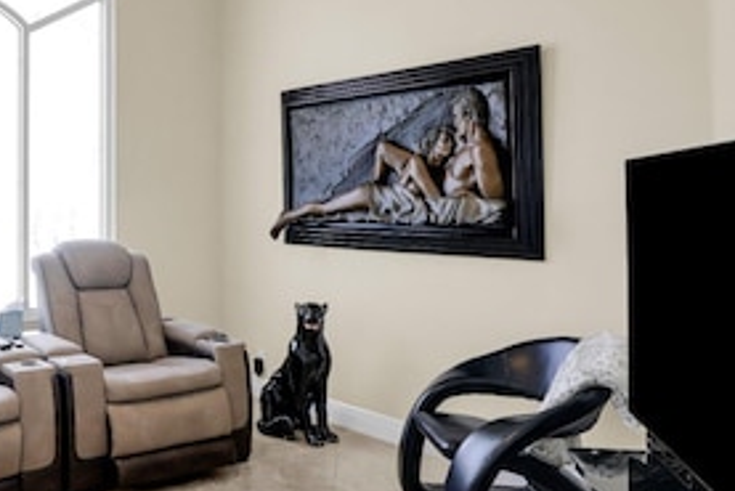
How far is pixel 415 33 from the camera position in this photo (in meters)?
4.29

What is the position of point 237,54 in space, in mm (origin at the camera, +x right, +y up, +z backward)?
(-898, 1313, -5367)

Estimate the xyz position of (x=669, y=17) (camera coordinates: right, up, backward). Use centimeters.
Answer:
(116, 91, -341)

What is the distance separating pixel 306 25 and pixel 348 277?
1570 mm

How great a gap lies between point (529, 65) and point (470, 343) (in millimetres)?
1354

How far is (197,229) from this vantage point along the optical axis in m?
5.41

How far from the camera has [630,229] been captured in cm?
256

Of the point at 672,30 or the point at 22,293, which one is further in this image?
the point at 22,293

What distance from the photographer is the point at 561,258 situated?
3.75 m

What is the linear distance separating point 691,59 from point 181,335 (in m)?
2.63

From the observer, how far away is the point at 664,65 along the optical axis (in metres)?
3.43

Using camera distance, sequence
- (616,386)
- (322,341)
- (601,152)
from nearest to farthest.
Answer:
(616,386)
(601,152)
(322,341)

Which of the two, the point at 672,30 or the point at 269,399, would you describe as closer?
the point at 672,30

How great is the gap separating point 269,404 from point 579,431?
79.4 inches

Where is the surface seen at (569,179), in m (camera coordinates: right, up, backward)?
(0.85, 0.30, -3.72)

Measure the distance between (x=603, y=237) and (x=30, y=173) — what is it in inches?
133

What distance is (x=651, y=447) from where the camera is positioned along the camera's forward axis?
2.67 metres

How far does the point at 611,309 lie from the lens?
3609 mm

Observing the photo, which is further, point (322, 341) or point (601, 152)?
point (322, 341)

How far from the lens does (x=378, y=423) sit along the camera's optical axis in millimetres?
4599

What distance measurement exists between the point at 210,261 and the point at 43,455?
7.73ft

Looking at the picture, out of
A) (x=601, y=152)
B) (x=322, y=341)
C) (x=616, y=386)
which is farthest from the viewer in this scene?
(x=322, y=341)

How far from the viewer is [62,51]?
16.3ft
